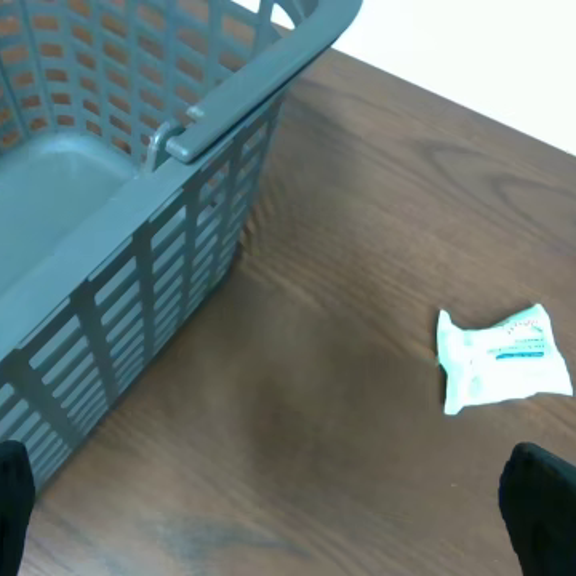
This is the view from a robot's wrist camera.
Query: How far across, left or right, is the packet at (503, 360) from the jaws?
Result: Right: 20.0 cm.
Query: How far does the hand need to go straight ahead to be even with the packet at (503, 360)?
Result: 29.2 cm.
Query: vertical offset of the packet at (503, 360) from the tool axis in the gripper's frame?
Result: Down: 17.2 cm.
